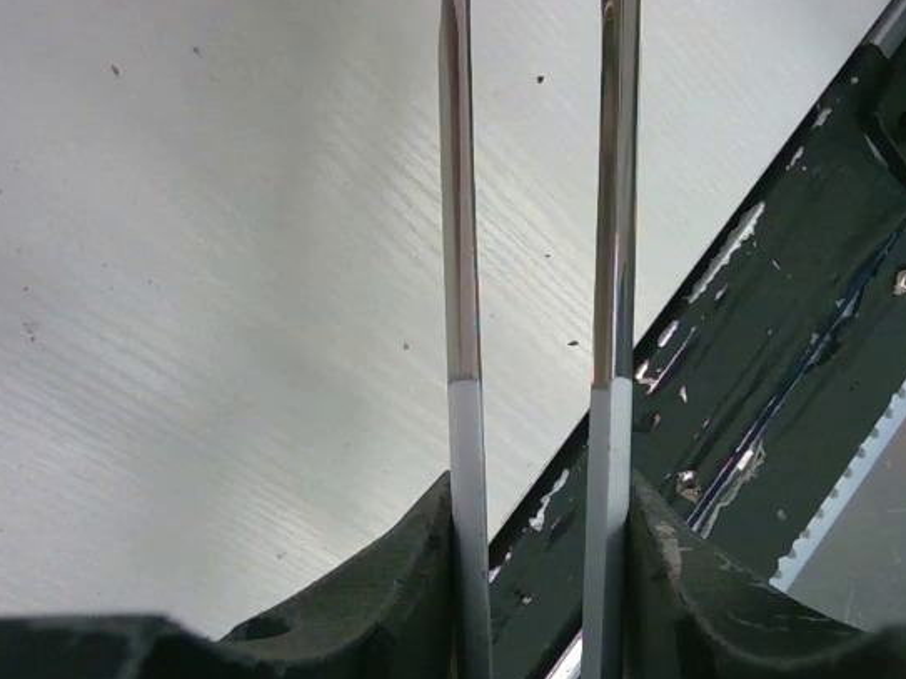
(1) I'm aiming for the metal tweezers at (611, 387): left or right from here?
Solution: right
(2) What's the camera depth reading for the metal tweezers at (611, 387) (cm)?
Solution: 11.3 cm
